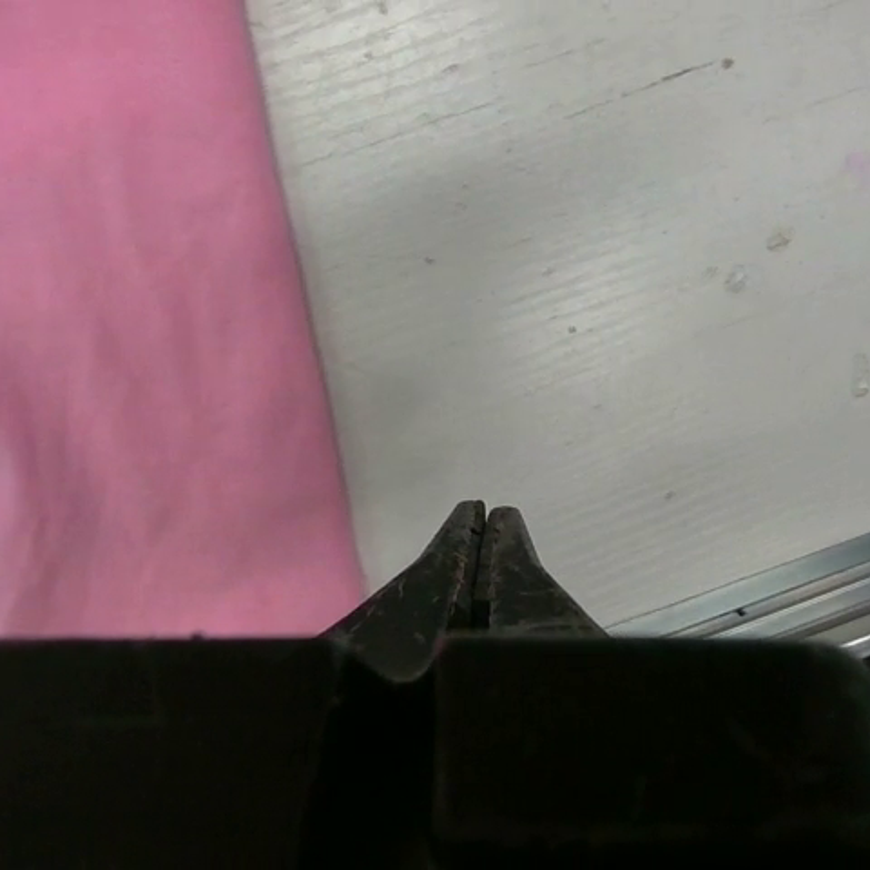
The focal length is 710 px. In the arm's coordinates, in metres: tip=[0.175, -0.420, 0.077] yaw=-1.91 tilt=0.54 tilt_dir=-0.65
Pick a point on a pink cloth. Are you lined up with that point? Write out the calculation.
Pink cloth: at (144, 472)
Spot straight below the gripper: (461, 426)
Offset right in the picture ≈ -0.088 m
Offset up in the picture ≈ -0.008 m
Picture right, in the arm's axes = (cos(yaw), sin(yaw)) = (cos(-1.91), sin(-1.91)) = (-0.333, -0.943)
Picture up, in the arm's axes = (-sin(yaw), cos(yaw)) = (0.943, -0.333)
Move = offset right * picture right + offset up * picture up = -0.088 * (-0.333, -0.943) + (-0.008) * (0.943, -0.333) = (0.022, 0.086) m
New position = tip + move = (0.175, -0.420) + (0.022, 0.086) = (0.197, -0.334) m
Length of the move = sqrt(0.022^2 + 0.086^2) = 0.089 m
Lined up (within 0.02 m)? 0.089 >= 0.02, so no
